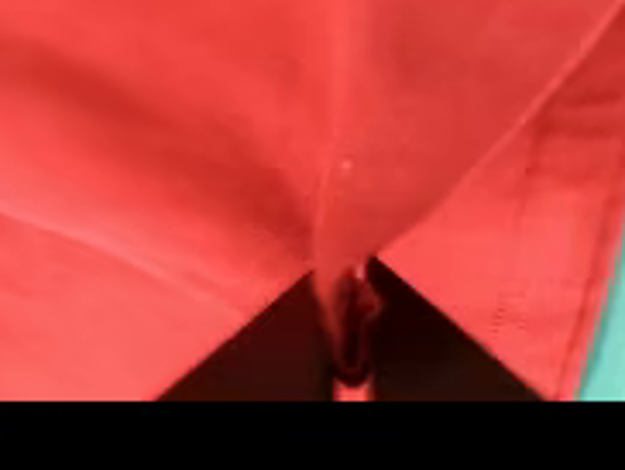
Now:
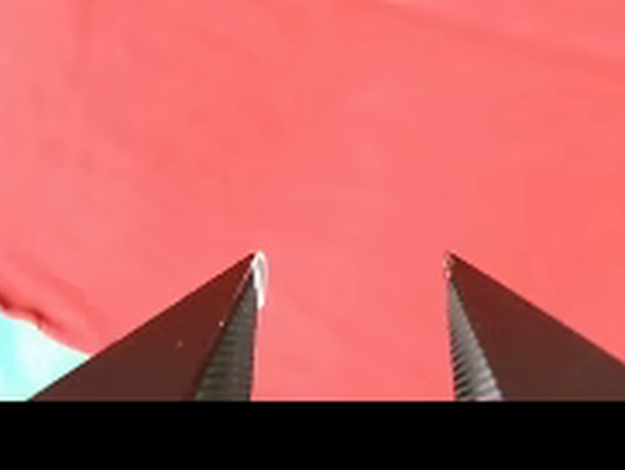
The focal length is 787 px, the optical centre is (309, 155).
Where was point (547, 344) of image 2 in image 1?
on the gripper
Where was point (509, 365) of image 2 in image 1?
on the gripper
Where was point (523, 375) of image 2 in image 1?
on the gripper
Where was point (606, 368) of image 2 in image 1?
on the gripper
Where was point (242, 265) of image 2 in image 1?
on the gripper
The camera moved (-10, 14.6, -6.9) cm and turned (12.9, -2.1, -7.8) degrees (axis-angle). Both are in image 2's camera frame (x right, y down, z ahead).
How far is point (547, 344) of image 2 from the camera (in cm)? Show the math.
Same point in image 1: it moves with the camera, so can't triangulate
Depth ≈ 11.8 cm
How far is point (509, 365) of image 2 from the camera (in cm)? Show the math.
Same point in image 1: it moves with the camera, so can't triangulate
Depth ≈ 11.7 cm
